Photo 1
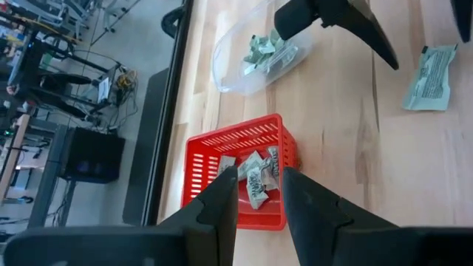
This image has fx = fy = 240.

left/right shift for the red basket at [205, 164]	2.3 inches left
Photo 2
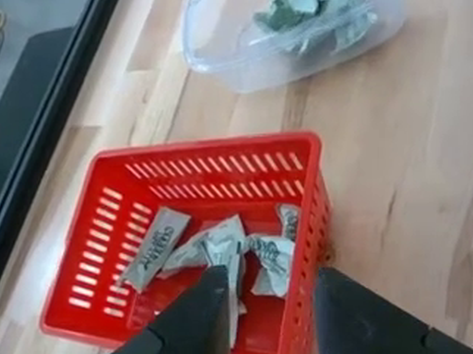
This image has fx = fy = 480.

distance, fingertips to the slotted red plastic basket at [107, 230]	8.1 inches
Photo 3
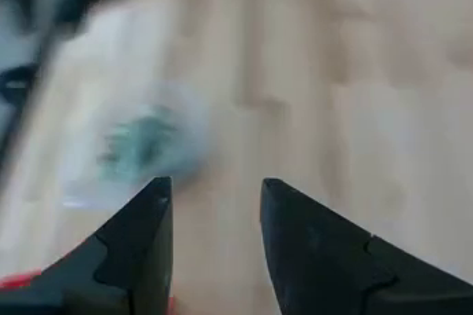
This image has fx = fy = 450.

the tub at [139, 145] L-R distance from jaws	1.8 inches left
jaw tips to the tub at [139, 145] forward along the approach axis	11.1 inches
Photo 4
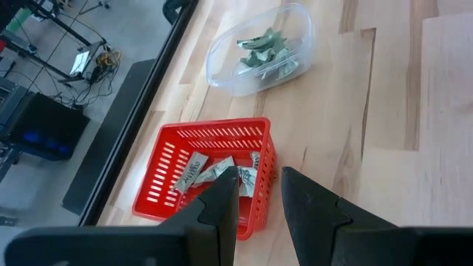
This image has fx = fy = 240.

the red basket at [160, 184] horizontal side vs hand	left
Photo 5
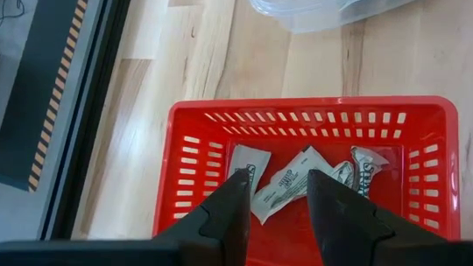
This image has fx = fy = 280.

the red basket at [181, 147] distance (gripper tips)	3.6 inches
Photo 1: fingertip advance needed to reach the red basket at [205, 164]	8.2 inches
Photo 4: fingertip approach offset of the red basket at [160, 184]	6.2 inches
